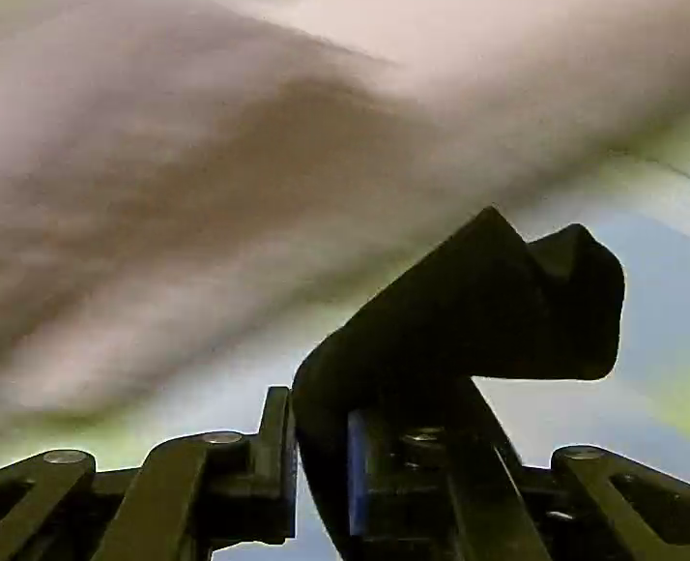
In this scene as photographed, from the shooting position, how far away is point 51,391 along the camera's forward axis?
49.6 cm

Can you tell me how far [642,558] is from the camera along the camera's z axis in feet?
0.226

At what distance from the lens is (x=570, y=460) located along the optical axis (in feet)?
0.310

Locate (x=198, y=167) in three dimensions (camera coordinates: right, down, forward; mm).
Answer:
(-98, -75, 478)

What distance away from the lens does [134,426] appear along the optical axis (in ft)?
1.498

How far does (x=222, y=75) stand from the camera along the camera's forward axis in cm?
44.6

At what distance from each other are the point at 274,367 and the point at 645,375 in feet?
0.750

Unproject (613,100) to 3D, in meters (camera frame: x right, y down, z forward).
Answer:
(0.198, -0.128, 0.497)

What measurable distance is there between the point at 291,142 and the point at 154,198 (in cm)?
10.1

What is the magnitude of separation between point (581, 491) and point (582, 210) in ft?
1.528

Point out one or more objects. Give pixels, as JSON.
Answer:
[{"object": "cuff", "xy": [496, 325]}]

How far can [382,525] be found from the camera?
0.097 meters

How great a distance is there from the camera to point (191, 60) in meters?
0.443

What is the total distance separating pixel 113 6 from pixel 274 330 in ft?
0.815

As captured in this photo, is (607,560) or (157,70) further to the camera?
(157,70)

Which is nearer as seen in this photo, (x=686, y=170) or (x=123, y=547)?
(x=123, y=547)

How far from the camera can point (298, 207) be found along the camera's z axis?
1.614 ft
